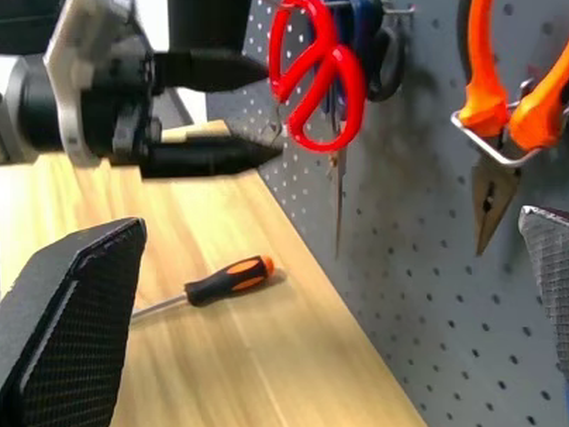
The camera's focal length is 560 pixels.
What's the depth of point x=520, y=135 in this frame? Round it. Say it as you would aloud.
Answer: twenty-three centimetres
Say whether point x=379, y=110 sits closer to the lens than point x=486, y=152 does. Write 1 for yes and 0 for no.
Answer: 0
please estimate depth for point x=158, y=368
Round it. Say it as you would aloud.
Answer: forty-six centimetres
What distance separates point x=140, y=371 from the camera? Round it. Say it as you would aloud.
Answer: forty-five centimetres
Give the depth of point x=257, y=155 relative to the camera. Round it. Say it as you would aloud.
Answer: thirty-four centimetres
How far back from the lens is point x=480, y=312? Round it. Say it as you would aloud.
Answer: thirty-two centimetres
